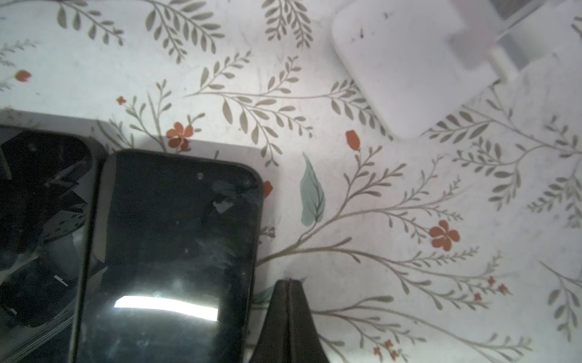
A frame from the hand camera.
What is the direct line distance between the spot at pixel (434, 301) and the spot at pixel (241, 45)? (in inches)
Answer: About 6.0 inches.
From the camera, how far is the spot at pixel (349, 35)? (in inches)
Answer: About 3.8 inches.
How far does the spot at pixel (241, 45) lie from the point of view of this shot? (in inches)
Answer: About 4.0 inches.
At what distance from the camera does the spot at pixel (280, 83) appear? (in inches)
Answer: About 4.0 inches.
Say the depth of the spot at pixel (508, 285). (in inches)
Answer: About 4.0 inches.
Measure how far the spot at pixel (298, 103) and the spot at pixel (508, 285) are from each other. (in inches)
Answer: About 5.4 inches.
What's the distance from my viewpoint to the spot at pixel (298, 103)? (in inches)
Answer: About 4.0 inches.
